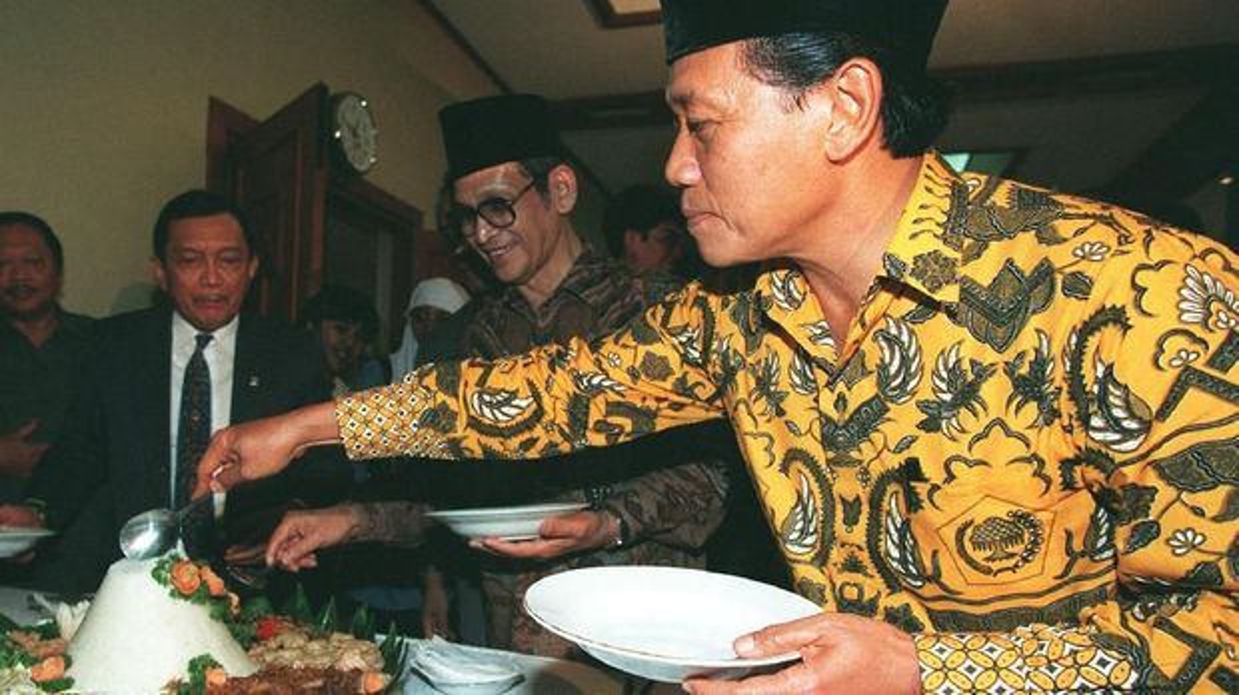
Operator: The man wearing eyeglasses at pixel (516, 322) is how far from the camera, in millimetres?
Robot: 2013 millimetres
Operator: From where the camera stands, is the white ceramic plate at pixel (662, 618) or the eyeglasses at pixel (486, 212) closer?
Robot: The white ceramic plate
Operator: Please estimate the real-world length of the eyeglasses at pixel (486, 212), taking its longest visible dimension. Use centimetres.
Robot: 14.6 centimetres
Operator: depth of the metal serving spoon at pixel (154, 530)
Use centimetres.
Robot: 145.7 centimetres
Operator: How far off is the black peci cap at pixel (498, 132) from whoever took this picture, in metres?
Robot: 2.006 metres
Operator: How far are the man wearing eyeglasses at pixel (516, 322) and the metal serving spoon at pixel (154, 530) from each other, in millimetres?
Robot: 715 millimetres
